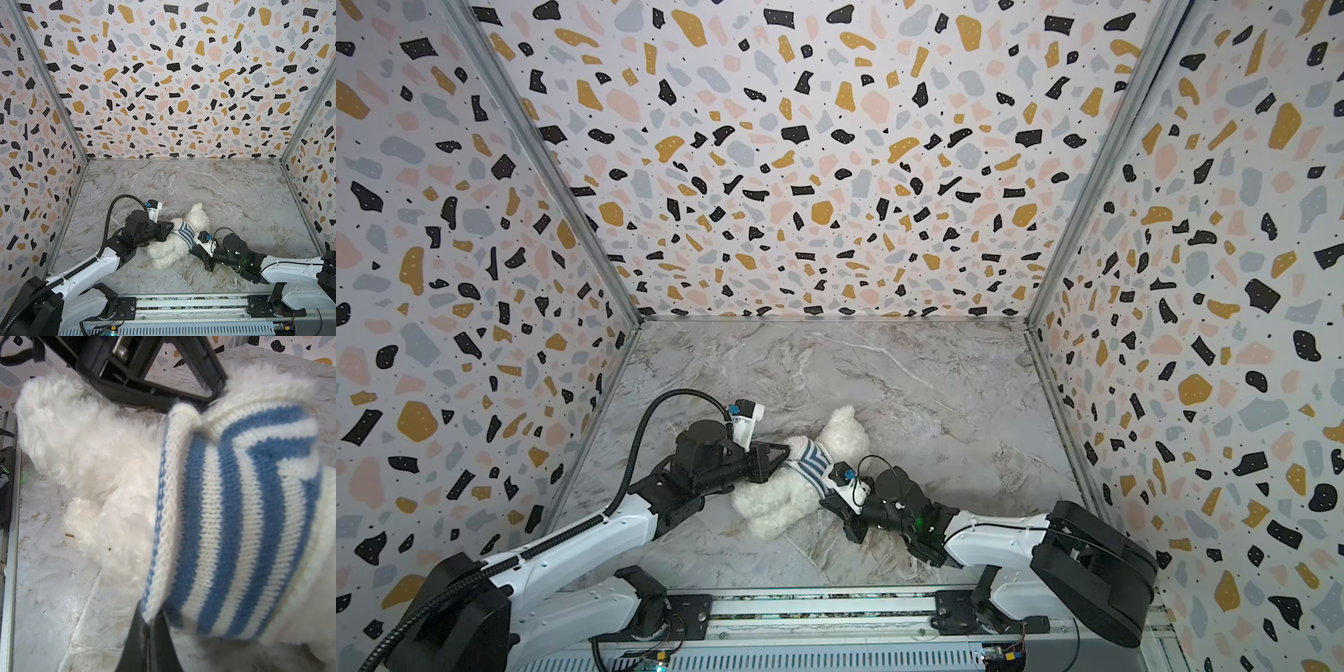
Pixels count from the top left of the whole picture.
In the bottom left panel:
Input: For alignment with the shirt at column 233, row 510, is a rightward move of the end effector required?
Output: Yep
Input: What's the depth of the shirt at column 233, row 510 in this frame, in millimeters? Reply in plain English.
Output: Estimated at 70mm.
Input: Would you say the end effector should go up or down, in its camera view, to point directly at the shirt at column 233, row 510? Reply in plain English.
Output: Needs to go up.
